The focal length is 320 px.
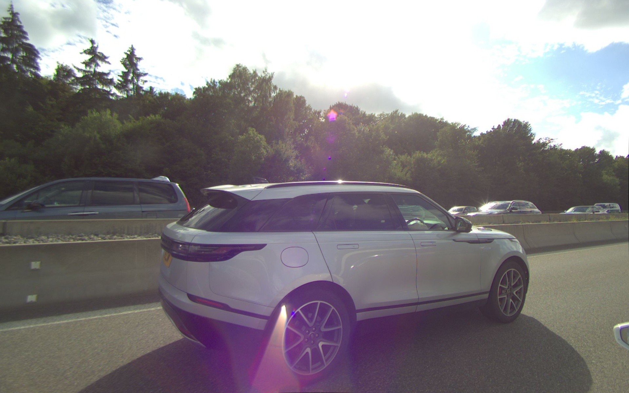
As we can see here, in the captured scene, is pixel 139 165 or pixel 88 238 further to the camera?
pixel 139 165

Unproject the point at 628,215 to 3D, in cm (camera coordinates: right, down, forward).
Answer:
(1573, 83, 1629)

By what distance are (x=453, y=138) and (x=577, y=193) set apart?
1719 inches

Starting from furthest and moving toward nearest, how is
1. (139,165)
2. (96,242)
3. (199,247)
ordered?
1. (139,165)
2. (199,247)
3. (96,242)

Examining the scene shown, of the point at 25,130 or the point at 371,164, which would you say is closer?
the point at 371,164

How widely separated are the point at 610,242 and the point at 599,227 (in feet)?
7.25

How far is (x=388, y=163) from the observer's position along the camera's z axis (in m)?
45.5

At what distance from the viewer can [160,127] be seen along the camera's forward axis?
44.1 m

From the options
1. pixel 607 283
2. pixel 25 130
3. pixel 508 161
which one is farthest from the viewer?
pixel 508 161

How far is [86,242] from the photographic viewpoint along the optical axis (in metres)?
1.93

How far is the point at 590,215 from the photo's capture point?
15.9m

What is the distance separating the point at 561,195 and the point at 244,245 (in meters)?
91.5

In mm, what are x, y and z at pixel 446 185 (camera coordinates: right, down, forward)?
(20071, -2015, 50010)

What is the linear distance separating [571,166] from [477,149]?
29547 mm

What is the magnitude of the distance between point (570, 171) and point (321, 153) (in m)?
67.1

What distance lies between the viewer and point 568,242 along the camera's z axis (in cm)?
1170

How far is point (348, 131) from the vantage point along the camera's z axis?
42.7m

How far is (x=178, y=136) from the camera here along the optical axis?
46427 millimetres

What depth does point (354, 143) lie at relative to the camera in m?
42.6

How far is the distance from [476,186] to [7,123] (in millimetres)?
70250

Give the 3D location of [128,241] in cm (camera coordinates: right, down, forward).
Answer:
(-118, 25, 203)

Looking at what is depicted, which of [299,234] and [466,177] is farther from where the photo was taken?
[466,177]

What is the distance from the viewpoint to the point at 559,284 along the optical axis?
5839mm
